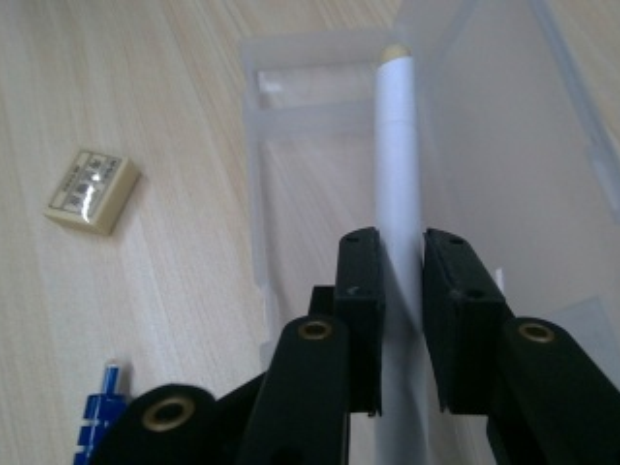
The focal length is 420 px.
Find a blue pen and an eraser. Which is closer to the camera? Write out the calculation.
Blue pen: at (105, 403), depth ≈ 13.9 cm
Eraser: at (88, 198), depth ≈ 16.5 cm
Comparison: 13.9 < 16.5
Answer: blue pen
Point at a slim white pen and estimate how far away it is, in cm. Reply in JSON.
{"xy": [402, 421], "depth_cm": 8.3}
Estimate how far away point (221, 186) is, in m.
0.18
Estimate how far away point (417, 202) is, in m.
0.09
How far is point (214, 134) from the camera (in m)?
0.19
